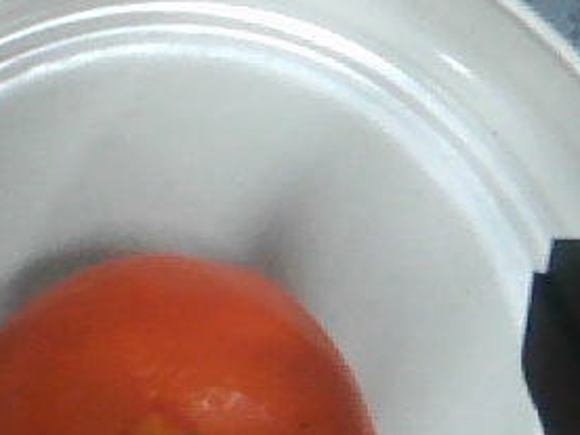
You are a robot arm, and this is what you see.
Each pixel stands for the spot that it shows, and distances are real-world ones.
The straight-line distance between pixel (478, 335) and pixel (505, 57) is 56 millimeters.
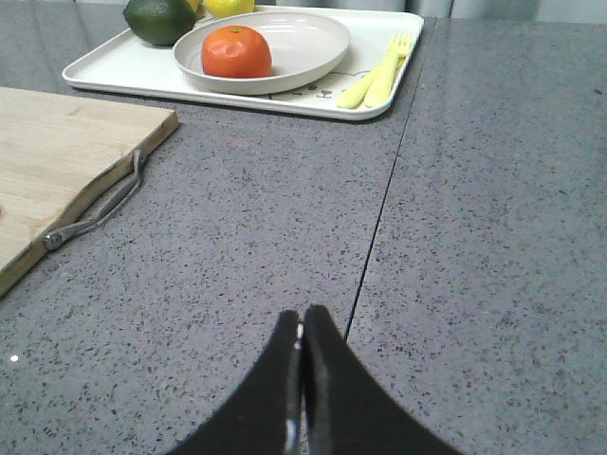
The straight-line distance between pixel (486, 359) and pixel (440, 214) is 117 millimeters.
